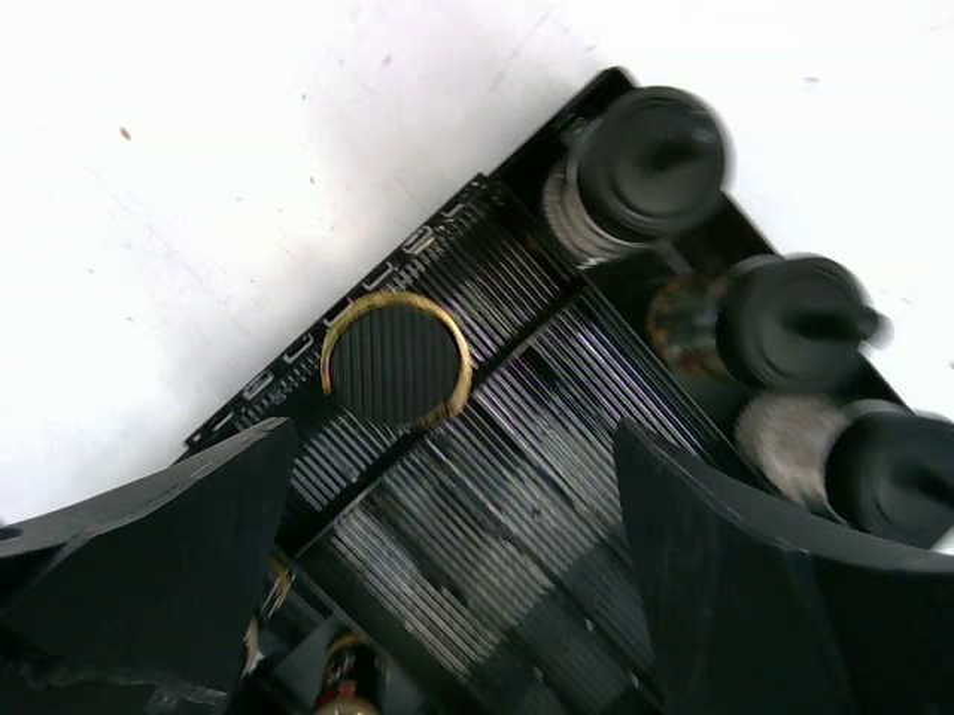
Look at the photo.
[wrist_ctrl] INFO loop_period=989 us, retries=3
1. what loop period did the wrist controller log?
The logged loop period was 989 us.
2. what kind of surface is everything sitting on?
It's a plain white surface with some scuffs and small specks on it.
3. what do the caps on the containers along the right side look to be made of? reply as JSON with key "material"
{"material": "plastic"}
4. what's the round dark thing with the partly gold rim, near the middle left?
It looks like a round, ridged black lid or disc with a worn gold edge.
5. Would the tool's pointing direction hit within 4 cm of the spot located at (395,359)?
yes
6. In which lateral direction, left or right, does the knobbed bottles located at (656,149) sit relative to the gripper? Answer in a sentence.
To grasp the knobbed bottles located at (656,149), the jaws have to slide right.
